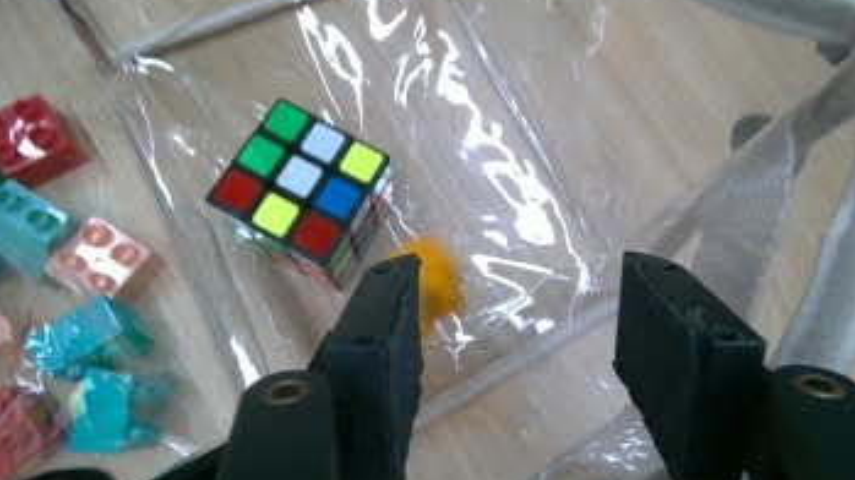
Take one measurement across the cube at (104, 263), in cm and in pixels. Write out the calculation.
True size ≈ 3.0 cm
Opposite edges: (85, 293), (124, 234)
Size in pixels = √((124 − 85)² + (293 − 234)²) = 71 px
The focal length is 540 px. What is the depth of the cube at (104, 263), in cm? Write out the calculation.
Depth = focal length × true size / size in pixels = 540 × 3.0 / 71 = 22.8 cm
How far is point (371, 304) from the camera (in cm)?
8.5
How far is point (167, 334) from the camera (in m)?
0.252
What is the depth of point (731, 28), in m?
0.356
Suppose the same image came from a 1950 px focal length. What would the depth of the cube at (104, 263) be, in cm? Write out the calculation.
Depth = focal length × true size / size in pixels = 1950 × 3.0 / 71 = 82.4 cm
